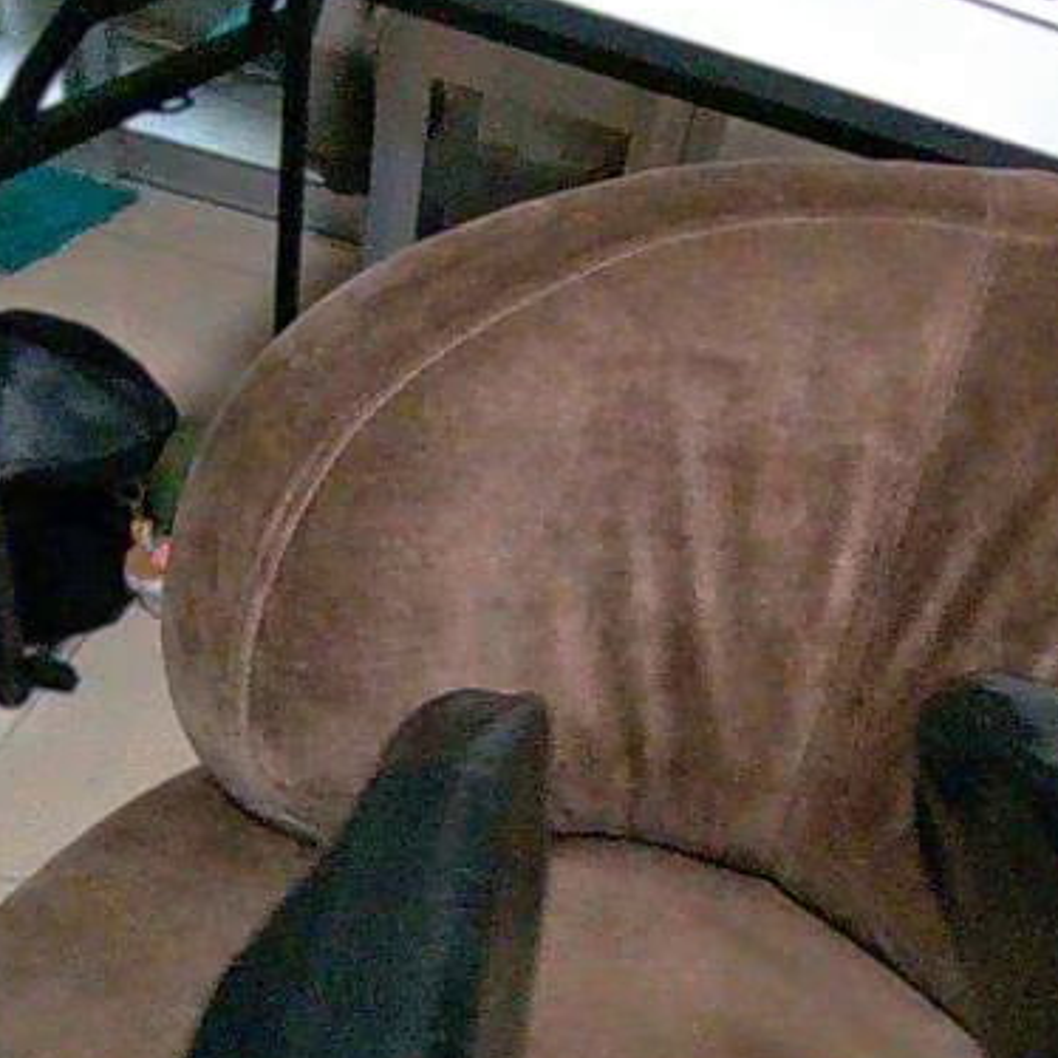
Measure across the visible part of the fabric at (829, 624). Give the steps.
Physical size ≈ 36.6 cm
Opposite edges: (763, 873), (951, 171)
Size in the image = sqrt((951 - 763)^2 + (873 - 171)^2) = 727 px
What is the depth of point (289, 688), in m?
0.510
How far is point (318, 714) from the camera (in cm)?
51.6
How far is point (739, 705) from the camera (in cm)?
56.8
